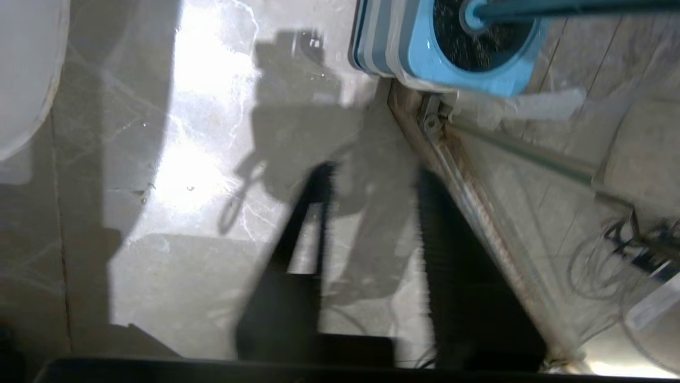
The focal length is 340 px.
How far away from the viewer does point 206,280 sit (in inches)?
16.77

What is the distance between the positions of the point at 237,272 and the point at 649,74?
0.619 meters

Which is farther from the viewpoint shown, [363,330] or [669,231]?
[363,330]

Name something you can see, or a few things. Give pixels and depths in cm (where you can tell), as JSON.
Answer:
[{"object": "holder", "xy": [467, 64], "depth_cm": 22.7}, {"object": "metal shower door track", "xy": [467, 202]}, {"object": "brush", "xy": [558, 8]}]

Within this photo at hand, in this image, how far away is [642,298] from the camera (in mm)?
638

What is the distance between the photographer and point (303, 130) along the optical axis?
0.390 m

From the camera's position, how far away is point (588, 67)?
42.8cm

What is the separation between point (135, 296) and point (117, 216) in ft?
0.356

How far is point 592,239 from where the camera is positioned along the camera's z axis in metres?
0.553

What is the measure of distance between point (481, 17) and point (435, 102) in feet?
0.447

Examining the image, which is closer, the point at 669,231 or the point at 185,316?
the point at 669,231

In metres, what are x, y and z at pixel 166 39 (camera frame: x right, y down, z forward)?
(-0.163, -0.142, 0.319)

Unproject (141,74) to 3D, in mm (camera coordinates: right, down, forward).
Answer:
(-190, -111, 324)

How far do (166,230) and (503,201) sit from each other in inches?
16.91

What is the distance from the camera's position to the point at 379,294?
0.529 meters

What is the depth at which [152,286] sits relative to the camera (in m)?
0.410

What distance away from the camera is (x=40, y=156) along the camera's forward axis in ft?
1.072

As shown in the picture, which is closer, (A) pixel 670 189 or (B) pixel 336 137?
(A) pixel 670 189
